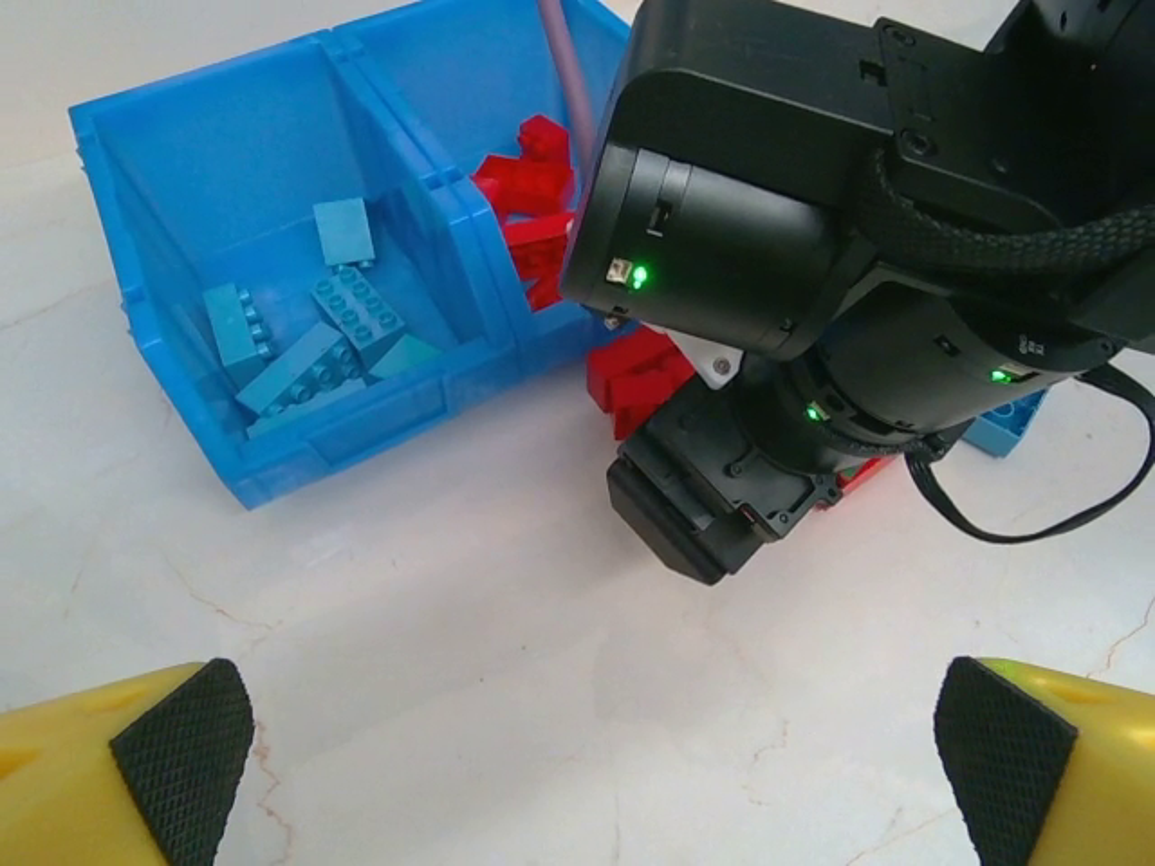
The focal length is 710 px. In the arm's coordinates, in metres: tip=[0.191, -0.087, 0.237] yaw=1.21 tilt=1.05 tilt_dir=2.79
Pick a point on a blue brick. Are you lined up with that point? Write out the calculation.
Blue brick: at (242, 338)
Where the gripper would land, going straight down: (604, 844)
Gap right in the picture ≈ -0.194 m
Gap up in the picture ≈ 0.242 m
Picture right, in the arm's axes = (cos(yaw), sin(yaw)) = (cos(1.21), sin(1.21)) = (0.353, 0.936)
Picture up, in the arm's axes = (-sin(yaw), cos(yaw)) = (-0.936, 0.353)
Move = gap right * picture right + gap up * picture up = -0.194 * (0.353, 0.936) + 0.242 * (-0.936, 0.353) = (-0.295, -0.096) m
New position = tip + move = (0.191, -0.087) + (-0.295, -0.096) = (-0.104, -0.183) m
Length of the move = sqrt((-0.295)^2 + (-0.096)^2) = 0.310 m
Lined up (within 0.02 m)? 0.310 >= 0.02, so no
